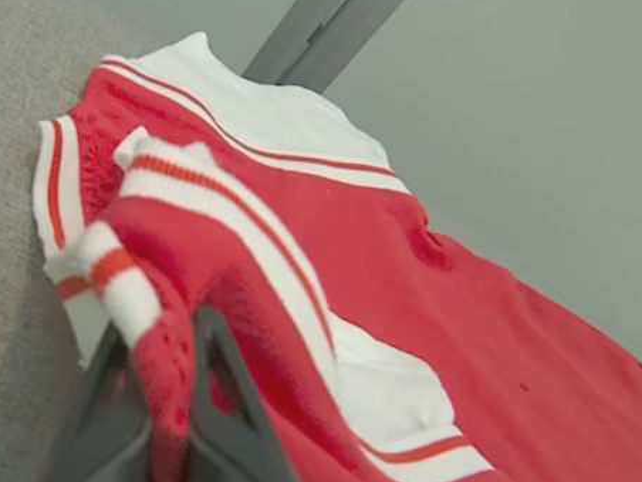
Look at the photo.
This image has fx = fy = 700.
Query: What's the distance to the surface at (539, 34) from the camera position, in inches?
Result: 27.0 inches, roughly.
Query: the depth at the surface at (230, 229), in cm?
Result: Roughly 11.4 centimetres.
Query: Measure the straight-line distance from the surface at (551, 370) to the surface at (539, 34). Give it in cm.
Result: Estimated: 42.4 centimetres.
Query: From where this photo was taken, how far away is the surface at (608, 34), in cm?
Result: Depth: 69.8 centimetres.
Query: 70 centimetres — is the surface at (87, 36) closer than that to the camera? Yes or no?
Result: yes
